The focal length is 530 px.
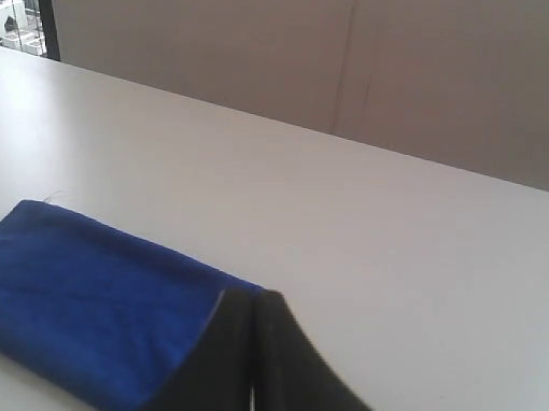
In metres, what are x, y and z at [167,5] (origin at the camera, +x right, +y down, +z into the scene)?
(-0.233, -0.435, 1.138)

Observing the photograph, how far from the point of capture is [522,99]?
0.979 meters

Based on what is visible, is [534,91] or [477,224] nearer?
[477,224]

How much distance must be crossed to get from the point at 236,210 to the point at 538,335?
333mm

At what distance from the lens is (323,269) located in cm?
55.9

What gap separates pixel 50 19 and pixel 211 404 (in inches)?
55.55

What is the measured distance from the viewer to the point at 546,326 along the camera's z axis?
0.520m

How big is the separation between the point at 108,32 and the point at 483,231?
0.983 meters

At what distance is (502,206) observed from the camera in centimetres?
67.8

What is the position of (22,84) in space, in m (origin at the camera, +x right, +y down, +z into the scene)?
(-0.420, -0.202, 0.865)

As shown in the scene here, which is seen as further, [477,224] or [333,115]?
[333,115]

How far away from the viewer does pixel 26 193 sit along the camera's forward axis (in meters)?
0.625

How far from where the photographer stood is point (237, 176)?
688 mm

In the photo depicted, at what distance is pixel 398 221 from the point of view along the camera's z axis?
63.7 centimetres

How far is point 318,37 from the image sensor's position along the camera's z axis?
105.3cm

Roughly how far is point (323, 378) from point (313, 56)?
1049 mm

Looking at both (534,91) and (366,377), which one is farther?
(534,91)

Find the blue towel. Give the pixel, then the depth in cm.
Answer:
(67, 299), 48.5 cm
